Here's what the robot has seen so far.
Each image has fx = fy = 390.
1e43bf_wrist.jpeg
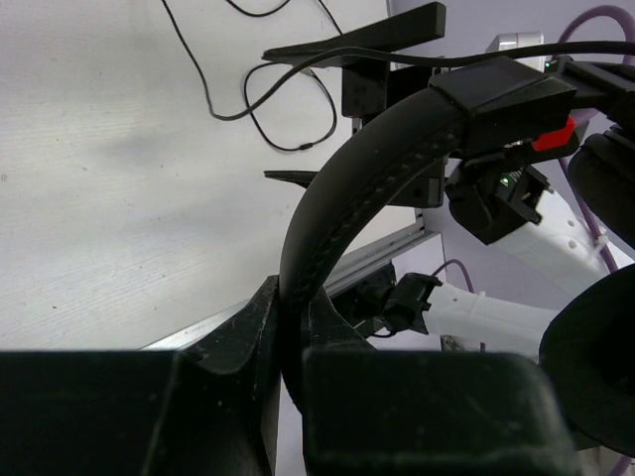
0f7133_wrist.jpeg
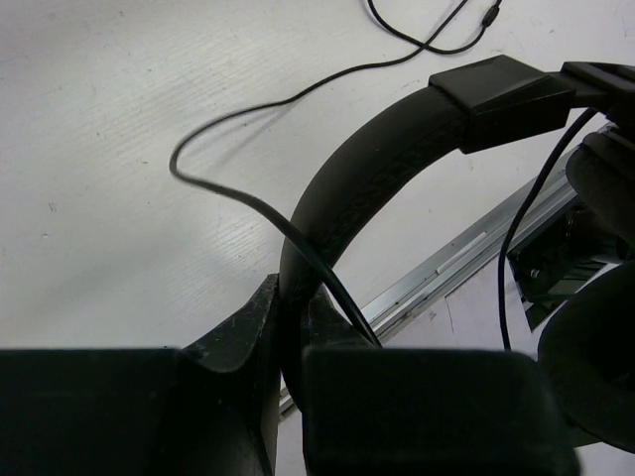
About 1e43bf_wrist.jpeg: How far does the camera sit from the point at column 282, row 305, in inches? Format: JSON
{"value_in": 4.3}
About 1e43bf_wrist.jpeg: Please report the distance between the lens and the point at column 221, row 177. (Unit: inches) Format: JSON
{"value_in": 19.5}
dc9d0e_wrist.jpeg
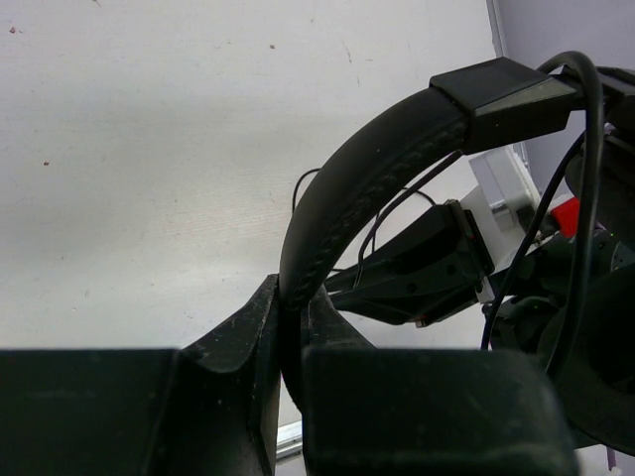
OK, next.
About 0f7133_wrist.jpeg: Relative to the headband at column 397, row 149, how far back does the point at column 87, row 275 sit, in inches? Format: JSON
{"value_in": 7.1}
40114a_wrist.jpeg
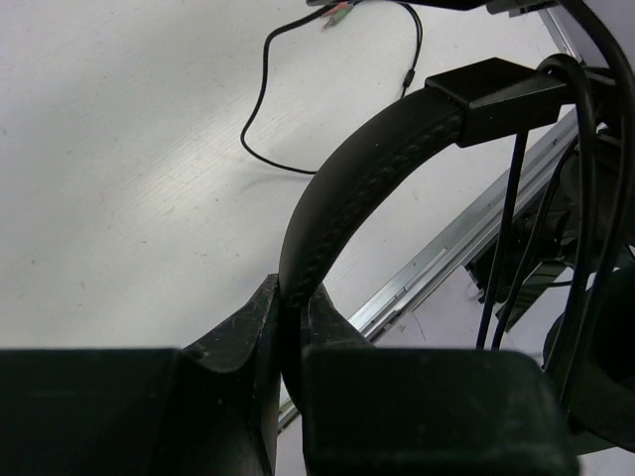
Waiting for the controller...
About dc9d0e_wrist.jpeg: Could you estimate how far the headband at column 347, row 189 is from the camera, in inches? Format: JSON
{"value_in": 3.8}
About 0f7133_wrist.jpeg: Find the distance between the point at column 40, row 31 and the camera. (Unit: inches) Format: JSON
{"value_in": 9.6}
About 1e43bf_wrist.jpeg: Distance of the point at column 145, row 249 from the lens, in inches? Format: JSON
{"value_in": 17.0}
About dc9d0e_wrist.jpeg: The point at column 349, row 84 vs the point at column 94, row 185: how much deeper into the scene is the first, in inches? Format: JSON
{"value_in": 4.6}
